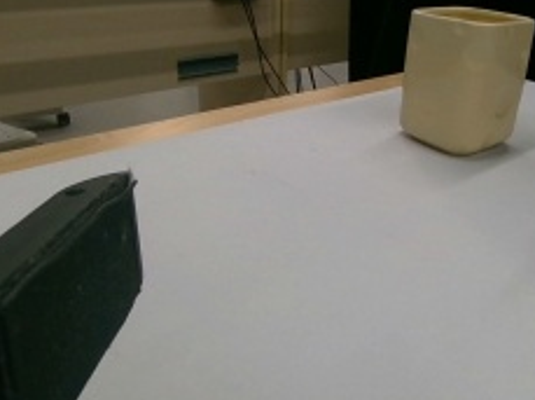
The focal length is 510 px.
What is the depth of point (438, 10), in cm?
44.3
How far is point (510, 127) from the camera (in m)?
0.440
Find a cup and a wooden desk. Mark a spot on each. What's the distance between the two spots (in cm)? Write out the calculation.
Cup: at (463, 78), depth ≈ 39.2 cm
Wooden desk: at (54, 22), depth ≈ 127.0 cm
Gap across the image ≈ 82.7 cm
Depth gap = 127.0 - 39.2 = 87.8 cm
Straight-line distance = √(gap across the image² + depth gap²) = √(82.7² + 87.8²) = 120.6 cm
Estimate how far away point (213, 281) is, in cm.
26.2
